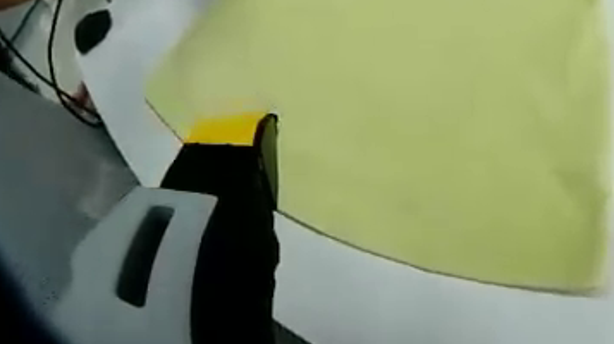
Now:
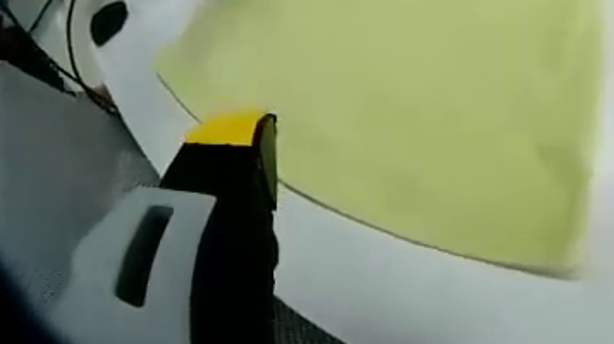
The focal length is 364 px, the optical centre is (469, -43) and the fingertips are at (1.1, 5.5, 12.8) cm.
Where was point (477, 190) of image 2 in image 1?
[481, 215]
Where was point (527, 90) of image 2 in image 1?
[530, 111]
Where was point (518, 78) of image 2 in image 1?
[520, 99]
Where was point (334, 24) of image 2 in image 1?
[324, 44]
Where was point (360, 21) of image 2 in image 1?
[351, 41]
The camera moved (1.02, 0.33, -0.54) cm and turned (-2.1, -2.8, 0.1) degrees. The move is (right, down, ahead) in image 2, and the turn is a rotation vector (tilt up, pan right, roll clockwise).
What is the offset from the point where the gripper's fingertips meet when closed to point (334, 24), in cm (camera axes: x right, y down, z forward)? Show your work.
Match in image 1: (324, 44)
Lens distortion: too large to triangulate
Depth ≈ 23.9 cm
Right of the camera ≈ -9.4 cm
Down from the camera ≈ 4.7 cm
Offset = (right, down, depth) - fingertips = (-9.4, 4.7, 23.9) - (1.1, 5.5, 12.8) = (-10.5, -0.8, 11.1) cm
Between the fingers? no
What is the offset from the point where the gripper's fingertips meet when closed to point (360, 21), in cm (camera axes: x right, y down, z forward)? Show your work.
Match in image 1: (351, 41)
Lens distortion: too large to triangulate
Depth ≈ 23.7 cm
Right of the camera ≈ -7.4 cm
Down from the camera ≈ 4.3 cm
Offset = (right, down, depth) - fingertips = (-7.4, 4.3, 23.7) - (1.1, 5.5, 12.8) = (-8.5, -1.2, 10.9) cm
Between the fingers? no
